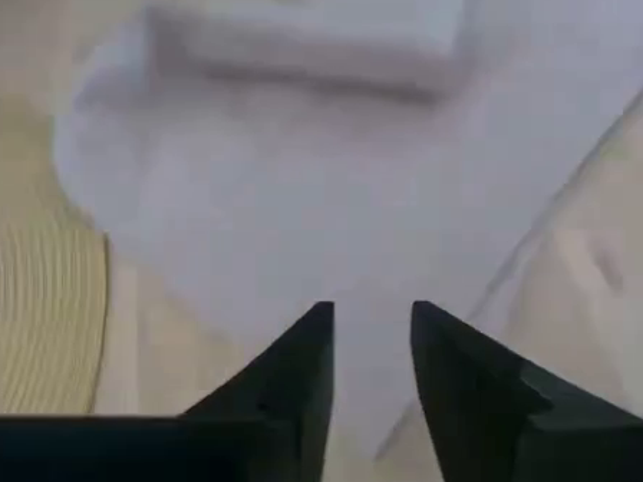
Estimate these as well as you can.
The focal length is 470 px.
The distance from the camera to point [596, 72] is 0.207 metres.
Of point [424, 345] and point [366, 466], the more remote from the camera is point [366, 466].
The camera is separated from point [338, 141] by 0.220 metres.
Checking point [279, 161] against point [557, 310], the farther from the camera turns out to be point [279, 161].
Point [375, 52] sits 0.237 metres from the camera.
